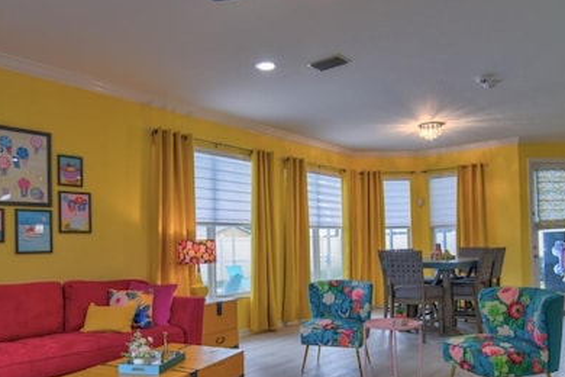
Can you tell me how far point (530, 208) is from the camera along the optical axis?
7.48 m

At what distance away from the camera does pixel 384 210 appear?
323 inches

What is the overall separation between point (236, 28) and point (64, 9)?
3.71 ft

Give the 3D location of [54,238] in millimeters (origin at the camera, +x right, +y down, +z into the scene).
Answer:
(-1995, 442, 4179)

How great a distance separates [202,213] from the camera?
5583 mm

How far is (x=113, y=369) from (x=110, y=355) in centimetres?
77

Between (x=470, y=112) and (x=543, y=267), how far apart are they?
324 cm

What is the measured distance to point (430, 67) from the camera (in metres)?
4.41

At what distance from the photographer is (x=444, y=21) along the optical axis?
3525 mm

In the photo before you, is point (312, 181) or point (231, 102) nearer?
point (231, 102)

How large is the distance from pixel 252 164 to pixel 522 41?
10.9 ft

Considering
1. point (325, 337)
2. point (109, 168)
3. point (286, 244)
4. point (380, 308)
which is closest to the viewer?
point (325, 337)

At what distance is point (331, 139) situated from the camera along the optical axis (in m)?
7.27

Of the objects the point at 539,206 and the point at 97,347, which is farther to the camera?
the point at 539,206

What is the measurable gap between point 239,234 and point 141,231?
1.50 meters

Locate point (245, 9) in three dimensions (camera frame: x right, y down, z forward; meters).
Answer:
(-0.24, -1.15, 3.29)

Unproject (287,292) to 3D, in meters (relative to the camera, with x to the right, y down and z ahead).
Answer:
(0.07, 1.41, 6.45)

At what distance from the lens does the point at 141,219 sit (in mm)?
4877

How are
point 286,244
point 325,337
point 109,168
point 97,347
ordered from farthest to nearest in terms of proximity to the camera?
1. point 286,244
2. point 109,168
3. point 325,337
4. point 97,347

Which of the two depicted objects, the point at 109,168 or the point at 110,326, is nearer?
the point at 110,326

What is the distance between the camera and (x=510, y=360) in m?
3.01

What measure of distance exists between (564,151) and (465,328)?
3.46 metres

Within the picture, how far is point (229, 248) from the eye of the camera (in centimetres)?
594
